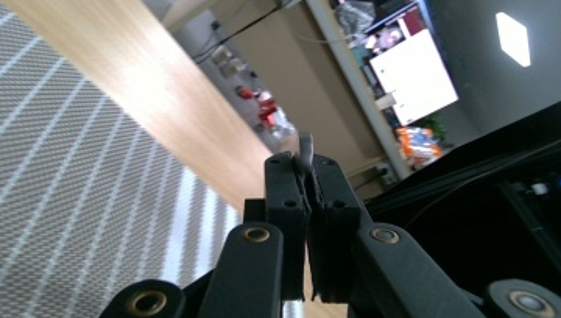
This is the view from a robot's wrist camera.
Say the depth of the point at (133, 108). 0.197 m
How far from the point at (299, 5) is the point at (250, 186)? 1.269 m
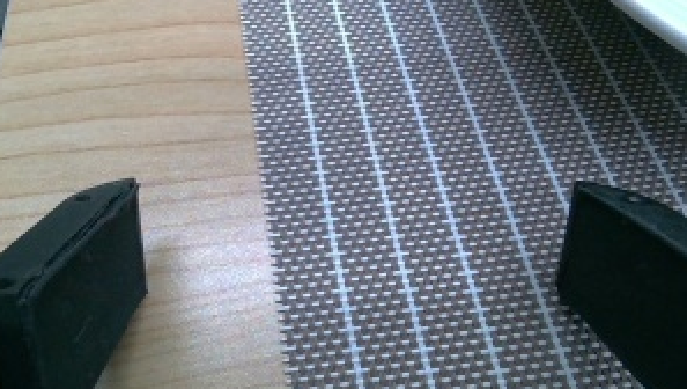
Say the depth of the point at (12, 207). 0.103 m
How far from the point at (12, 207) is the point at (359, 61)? 0.087 m
